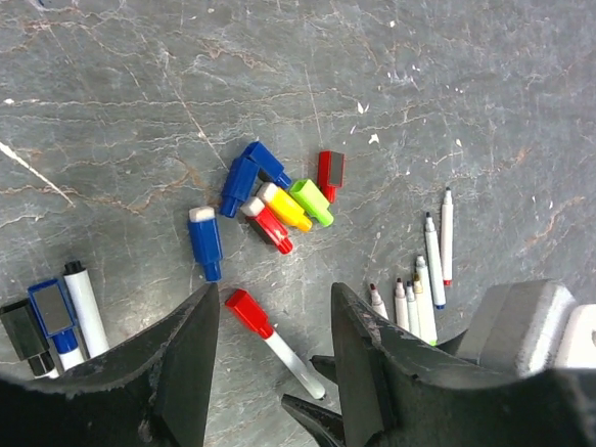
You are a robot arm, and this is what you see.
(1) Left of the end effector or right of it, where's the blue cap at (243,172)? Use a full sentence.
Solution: Aligning the TCP with the blue cap at (243,172) requires a shift to the left.
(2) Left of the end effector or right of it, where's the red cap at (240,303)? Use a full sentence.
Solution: Aligning the TCP with the red cap at (240,303) requires a shift to the left.
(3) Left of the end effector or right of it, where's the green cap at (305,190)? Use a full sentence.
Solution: Aligning the TCP with the green cap at (305,190) requires a shift to the right.
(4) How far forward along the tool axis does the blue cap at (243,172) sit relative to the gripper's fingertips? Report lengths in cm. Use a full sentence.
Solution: The gripper's remaining advance to be level with the blue cap at (243,172) is 9.1 centimeters.
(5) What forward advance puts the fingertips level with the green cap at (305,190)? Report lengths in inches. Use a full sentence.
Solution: The along-axis distance from the fingertips to the green cap at (305,190) works out to 4.0 inches.
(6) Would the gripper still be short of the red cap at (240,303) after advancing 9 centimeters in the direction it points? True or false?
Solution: false
